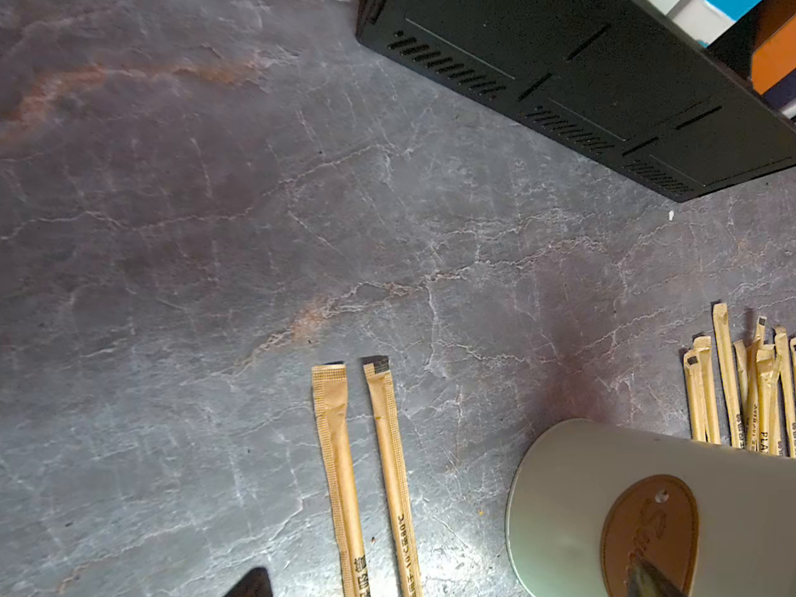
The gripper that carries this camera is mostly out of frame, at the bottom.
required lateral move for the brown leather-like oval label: right
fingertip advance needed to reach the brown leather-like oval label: 5.7 cm
